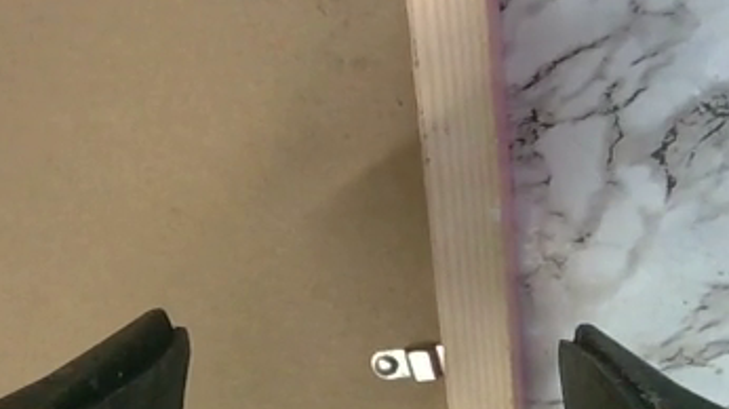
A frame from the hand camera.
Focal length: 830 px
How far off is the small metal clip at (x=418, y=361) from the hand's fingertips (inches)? Approximately 1.8 inches.
